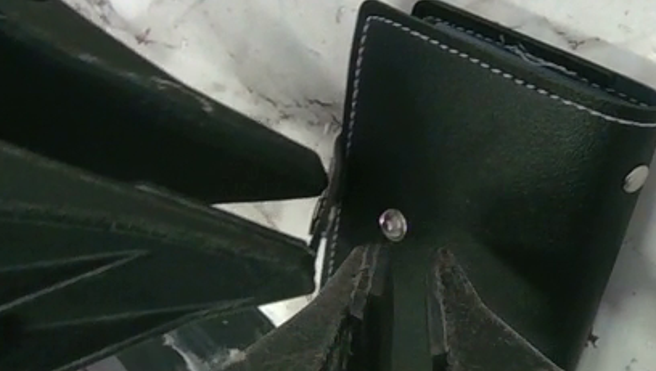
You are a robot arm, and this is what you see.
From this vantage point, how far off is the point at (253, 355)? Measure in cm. 9.2
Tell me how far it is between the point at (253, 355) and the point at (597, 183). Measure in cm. 8.0
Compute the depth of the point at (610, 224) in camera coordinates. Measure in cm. 13.9
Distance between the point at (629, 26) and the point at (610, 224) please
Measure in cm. 4.2
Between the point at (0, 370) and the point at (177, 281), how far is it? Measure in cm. 4.6
